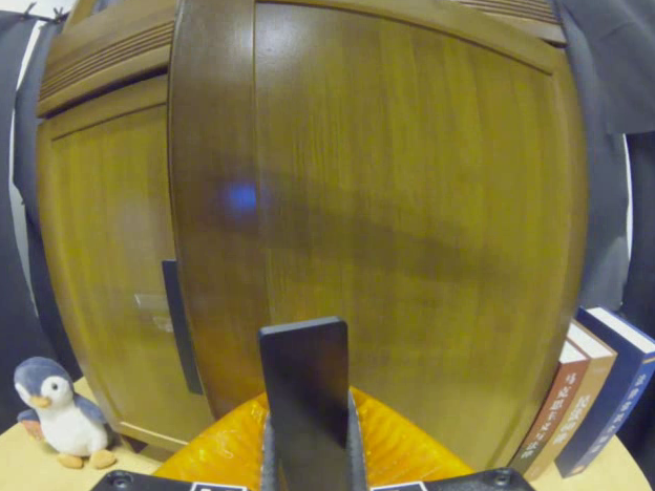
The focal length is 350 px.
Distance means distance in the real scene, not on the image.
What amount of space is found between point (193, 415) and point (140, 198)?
28.9cm

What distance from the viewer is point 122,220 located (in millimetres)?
272

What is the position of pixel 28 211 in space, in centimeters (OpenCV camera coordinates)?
(-85.5, -13.1, 68.2)

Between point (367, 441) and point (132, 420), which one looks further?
point (132, 420)

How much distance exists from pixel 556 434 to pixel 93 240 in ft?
1.999

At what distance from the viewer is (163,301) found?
0.940 feet

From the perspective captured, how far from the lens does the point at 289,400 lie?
0.107m

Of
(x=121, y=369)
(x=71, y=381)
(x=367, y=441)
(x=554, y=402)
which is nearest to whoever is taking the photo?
(x=367, y=441)

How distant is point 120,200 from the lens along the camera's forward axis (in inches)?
10.55

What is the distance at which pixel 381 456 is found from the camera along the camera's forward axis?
0.083 m

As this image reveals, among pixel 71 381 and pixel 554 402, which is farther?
pixel 71 381

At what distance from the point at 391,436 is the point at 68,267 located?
1.221 ft

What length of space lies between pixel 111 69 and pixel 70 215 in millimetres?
178

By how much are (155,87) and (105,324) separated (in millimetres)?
287

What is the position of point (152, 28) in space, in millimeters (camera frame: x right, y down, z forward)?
(-163, -244, 228)

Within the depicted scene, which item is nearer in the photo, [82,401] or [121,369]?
[121,369]

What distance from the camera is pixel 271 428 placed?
0.338 ft

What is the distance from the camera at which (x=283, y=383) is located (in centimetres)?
10.6

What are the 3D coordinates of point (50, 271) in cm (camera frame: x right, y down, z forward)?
(-32.4, 2.8, 29.7)

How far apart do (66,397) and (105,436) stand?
119 millimetres

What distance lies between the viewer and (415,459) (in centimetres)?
7.9

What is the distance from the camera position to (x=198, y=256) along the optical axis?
0.130 metres

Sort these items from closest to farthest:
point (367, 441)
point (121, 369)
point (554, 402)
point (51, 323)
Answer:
point (367, 441) → point (554, 402) → point (121, 369) → point (51, 323)
